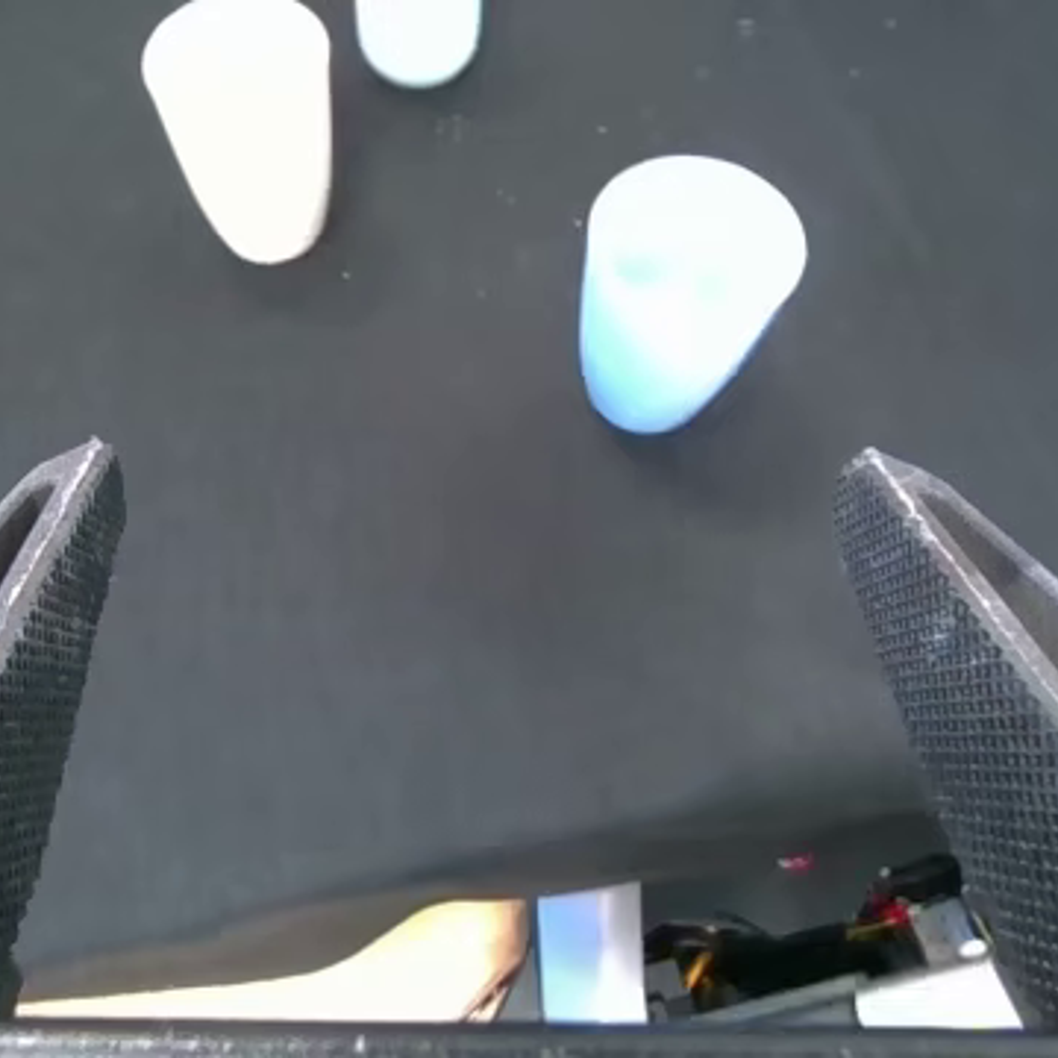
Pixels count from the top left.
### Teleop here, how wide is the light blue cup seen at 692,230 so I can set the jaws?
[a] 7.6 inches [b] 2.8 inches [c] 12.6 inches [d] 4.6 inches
[b]

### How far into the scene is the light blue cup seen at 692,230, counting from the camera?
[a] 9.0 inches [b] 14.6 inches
[b]

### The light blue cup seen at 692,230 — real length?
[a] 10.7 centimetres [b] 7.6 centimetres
[a]

